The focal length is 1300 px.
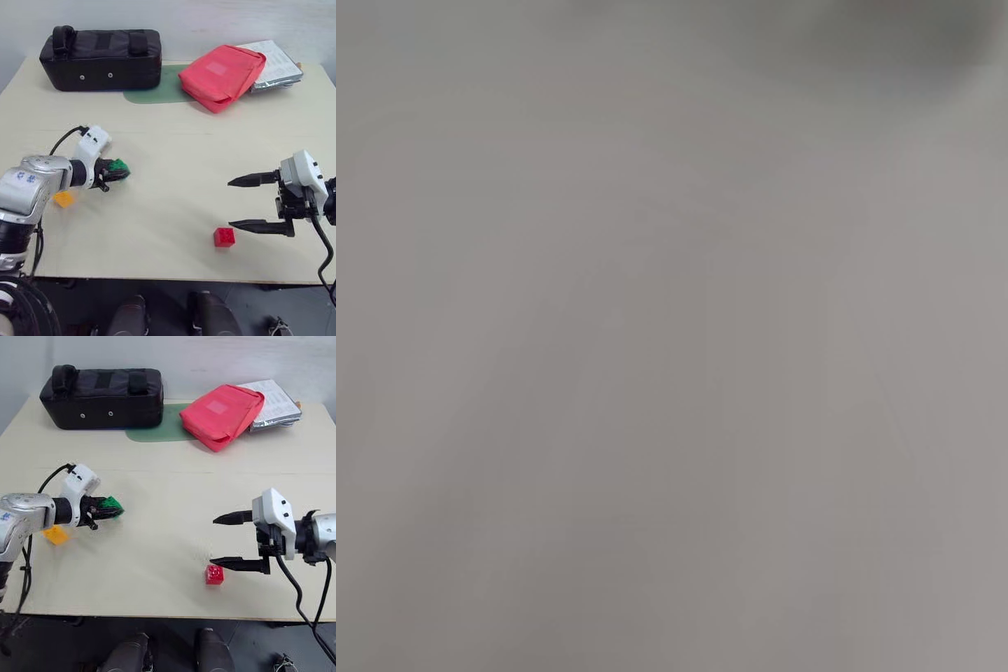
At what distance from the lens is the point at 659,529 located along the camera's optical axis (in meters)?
0.241

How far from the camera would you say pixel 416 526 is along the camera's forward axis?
24.2cm

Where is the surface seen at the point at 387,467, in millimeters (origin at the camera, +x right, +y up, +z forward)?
(-56, -26, 251)

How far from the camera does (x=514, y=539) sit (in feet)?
0.788

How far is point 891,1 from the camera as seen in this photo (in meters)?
0.345

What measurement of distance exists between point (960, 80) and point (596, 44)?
91 mm

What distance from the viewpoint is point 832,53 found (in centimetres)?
33.1

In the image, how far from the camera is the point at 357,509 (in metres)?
0.244

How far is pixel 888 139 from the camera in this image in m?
0.310

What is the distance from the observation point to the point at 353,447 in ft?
0.835

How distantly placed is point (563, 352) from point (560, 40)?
0.103m

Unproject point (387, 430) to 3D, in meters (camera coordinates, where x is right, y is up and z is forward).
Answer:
(-0.057, -0.019, 0.257)

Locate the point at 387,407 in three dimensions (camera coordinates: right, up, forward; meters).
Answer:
(-0.058, -0.015, 0.261)

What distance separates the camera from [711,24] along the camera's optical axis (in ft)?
1.117
